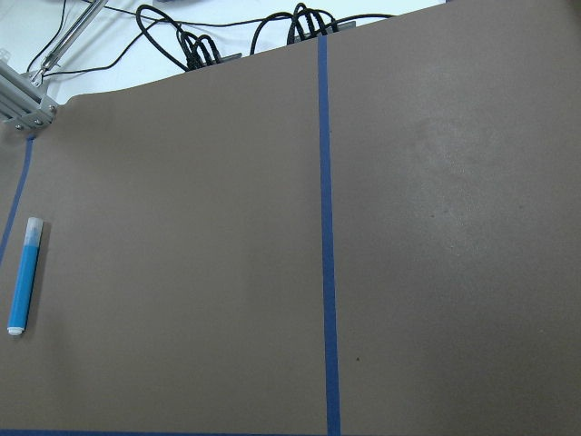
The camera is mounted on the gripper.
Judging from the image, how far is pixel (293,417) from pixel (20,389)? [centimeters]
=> 28.5 centimetres
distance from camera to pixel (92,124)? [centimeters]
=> 53.8 centimetres
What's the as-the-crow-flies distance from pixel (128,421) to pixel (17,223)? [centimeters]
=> 29.5 centimetres
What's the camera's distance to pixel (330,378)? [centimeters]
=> 32.3 centimetres
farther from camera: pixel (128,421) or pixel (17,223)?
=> Pixel (17,223)
